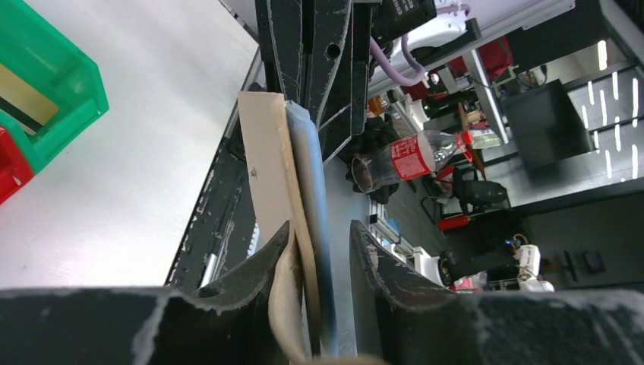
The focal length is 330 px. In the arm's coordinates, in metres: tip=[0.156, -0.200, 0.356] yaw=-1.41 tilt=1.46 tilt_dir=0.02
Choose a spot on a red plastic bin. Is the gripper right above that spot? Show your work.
Red plastic bin: pixel (17, 174)
Where the gripper would land: (64, 305)
Gap right in the image: about -0.084 m
Gap up in the image: about 0.104 m
Image right, in the arm's axes = (cos(yaw), sin(yaw)) = (cos(-1.41), sin(-1.41)) = (0.160, -0.987)
Image up, in the arm's axes = (-sin(yaw), cos(yaw)) = (0.987, 0.160)
Move = gap right * image right + gap up * image up = -0.084 * (0.160, -0.987) + 0.104 * (0.987, 0.160) = (0.089, 0.100) m
Target = tip + move = (0.156, -0.200) + (0.089, 0.100) = (0.245, -0.100) m
Length of the move = sqrt(0.089^2 + 0.100^2) = 0.134 m
Lined up (within 0.02 m)? 0.134 >= 0.02, so no
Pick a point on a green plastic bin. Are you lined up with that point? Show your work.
Green plastic bin: pixel (41, 56)
Where the gripper would land: (64, 305)
Gap right in the image: about -0.113 m
Gap up in the image: about 0.240 m
Image right, in the arm's axes = (cos(yaw), sin(yaw)) = (cos(-1.41), sin(-1.41)) = (0.160, -0.987)
Image up, in the arm's axes = (-sin(yaw), cos(yaw)) = (0.987, 0.160)
Move = gap right * image right + gap up * image up = -0.113 * (0.160, -0.987) + 0.240 * (0.987, 0.160) = (0.219, 0.150) m
Target = tip + move = (0.156, -0.200) + (0.219, 0.150) = (0.375, -0.050) m
Length of the move = sqrt(0.219^2 + 0.150^2) = 0.265 m
Lined up (within 0.02 m)? 0.265 >= 0.02, so no
